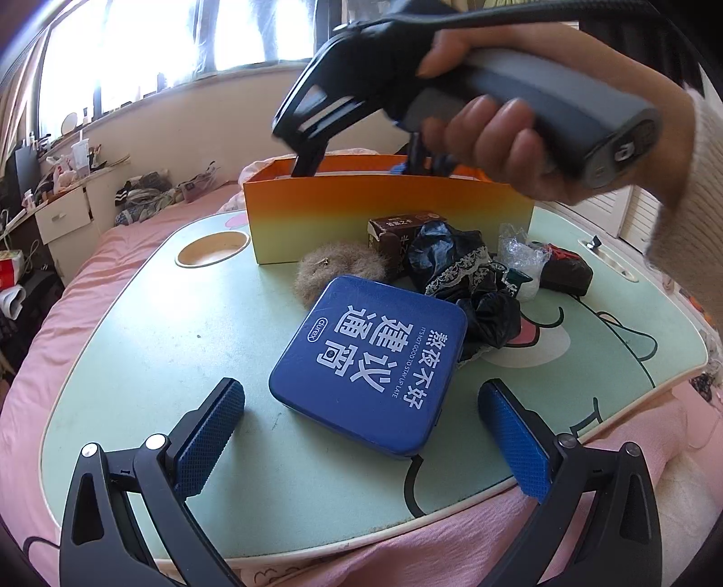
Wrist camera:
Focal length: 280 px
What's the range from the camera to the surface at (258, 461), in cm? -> 9.1 centimetres
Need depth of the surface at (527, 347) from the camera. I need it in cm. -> 14.0 centimetres
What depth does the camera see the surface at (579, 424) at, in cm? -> 9.4 centimetres
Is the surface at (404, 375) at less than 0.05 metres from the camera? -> nope
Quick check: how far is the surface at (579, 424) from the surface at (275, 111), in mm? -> 1428 millimetres
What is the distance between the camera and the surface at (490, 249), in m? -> 0.229 metres
